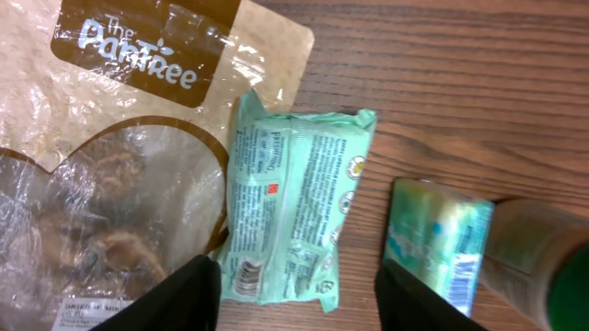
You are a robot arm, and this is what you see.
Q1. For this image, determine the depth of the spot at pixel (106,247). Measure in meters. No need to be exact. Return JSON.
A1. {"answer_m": 0.15}

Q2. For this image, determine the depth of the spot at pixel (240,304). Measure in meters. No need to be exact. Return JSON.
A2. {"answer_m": 0.19}

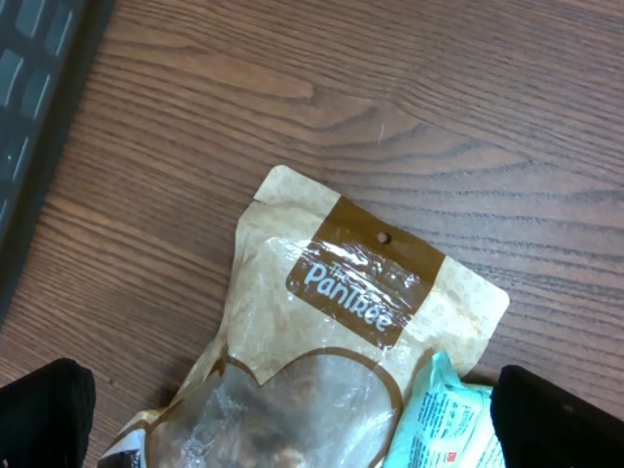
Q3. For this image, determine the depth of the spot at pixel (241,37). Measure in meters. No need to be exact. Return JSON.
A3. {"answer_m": 0.26}

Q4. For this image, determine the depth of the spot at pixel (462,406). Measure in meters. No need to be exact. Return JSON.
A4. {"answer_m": 0.21}

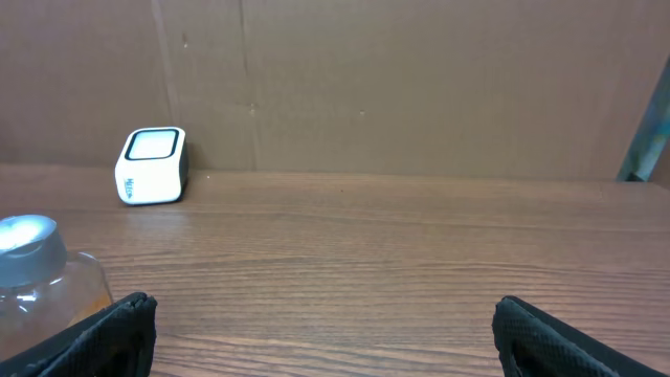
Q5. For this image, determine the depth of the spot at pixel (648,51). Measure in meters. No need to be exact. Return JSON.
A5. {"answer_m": 0.52}

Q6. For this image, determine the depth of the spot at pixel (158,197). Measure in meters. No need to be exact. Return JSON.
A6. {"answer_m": 0.51}

